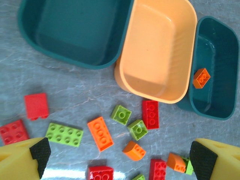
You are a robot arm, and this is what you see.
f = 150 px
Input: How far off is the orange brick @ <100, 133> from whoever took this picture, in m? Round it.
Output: 0.30
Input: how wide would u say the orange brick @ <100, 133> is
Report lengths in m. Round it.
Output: 0.03
